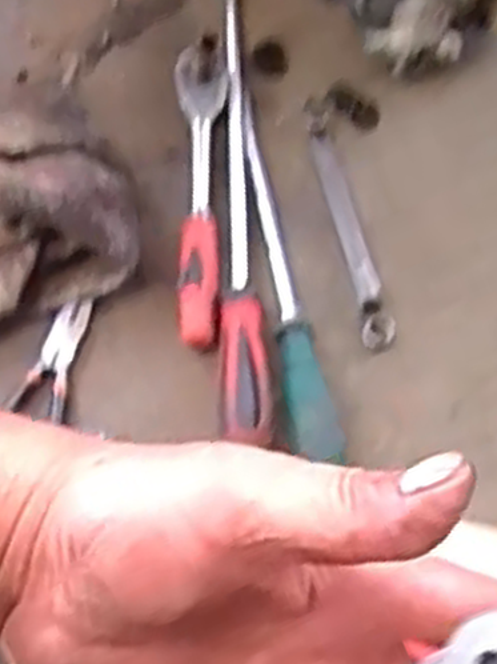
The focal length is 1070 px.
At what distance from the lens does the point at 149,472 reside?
11.39 inches

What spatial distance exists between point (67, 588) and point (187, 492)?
0.153ft

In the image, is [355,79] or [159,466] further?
[355,79]

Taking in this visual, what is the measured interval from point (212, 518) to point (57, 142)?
48.7cm

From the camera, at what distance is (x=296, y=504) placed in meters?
0.27

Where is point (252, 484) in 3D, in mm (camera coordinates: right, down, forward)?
(1, 38, 275)

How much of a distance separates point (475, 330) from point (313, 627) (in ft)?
1.54

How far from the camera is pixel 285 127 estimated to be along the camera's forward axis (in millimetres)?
799

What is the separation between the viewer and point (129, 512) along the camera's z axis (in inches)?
11.11

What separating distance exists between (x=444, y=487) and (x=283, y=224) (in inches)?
20.67

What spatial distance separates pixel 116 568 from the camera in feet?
0.93

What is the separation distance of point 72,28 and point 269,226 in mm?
260

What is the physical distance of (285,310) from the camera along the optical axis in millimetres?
736

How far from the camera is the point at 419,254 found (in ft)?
2.52

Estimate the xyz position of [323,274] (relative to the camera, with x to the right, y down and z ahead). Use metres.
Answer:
(0.053, -0.041, 0.751)

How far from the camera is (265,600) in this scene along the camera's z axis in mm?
297

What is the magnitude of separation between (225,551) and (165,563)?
1.6 cm

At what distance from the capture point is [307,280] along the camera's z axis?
0.75 metres

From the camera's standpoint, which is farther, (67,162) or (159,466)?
(67,162)

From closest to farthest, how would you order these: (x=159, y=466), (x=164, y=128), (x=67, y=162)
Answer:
(x=159, y=466), (x=67, y=162), (x=164, y=128)

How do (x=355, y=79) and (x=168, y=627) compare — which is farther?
(x=355, y=79)

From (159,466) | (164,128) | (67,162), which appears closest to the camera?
(159,466)

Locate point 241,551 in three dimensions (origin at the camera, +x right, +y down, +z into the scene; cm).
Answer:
(-0.2, 5.4, 27.6)
